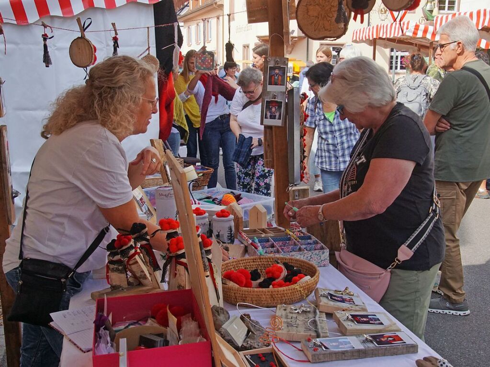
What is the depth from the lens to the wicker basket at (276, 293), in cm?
163.1
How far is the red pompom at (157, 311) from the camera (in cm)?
140.6
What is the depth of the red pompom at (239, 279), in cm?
170.7
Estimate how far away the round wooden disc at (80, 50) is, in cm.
375.8
